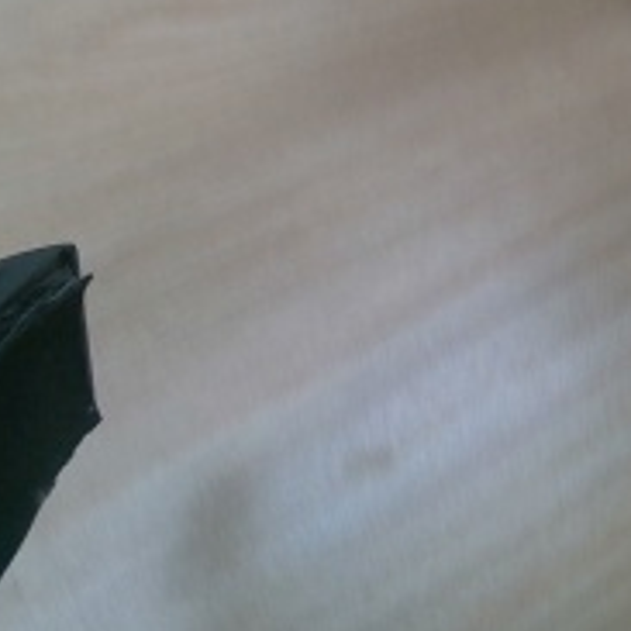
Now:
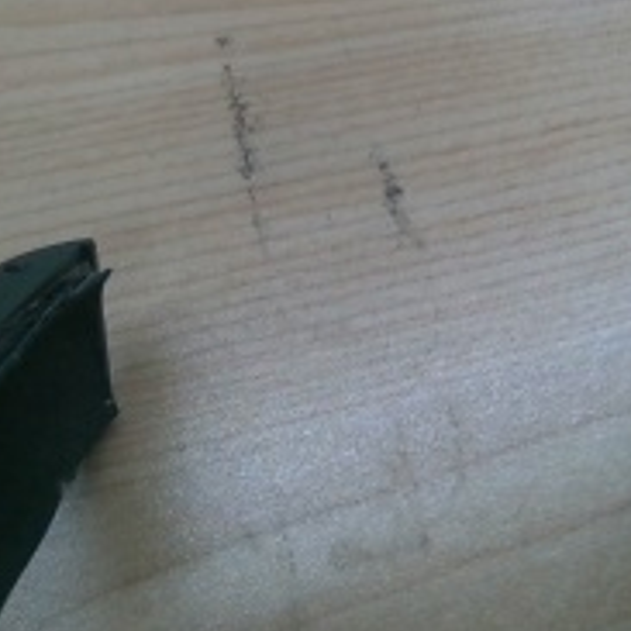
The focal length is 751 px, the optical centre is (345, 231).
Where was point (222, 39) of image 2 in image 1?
out of view
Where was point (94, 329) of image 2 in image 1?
on the gripper
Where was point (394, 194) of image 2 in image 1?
hidden
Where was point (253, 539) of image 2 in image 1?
out of view
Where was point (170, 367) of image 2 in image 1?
out of view
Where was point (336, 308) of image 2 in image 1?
out of view
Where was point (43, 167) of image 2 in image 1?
out of view
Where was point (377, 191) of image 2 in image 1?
out of view
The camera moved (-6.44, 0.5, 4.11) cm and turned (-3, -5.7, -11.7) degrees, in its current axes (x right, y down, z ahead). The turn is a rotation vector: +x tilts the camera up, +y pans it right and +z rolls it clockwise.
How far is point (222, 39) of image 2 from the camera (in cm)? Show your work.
Match in image 1: out of view, so can't triangulate
Depth by eye ~ 13.3 cm
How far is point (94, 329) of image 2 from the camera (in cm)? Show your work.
Match in image 1: it moves with the camera, so can't triangulate
Depth by eye ~ 8.4 cm
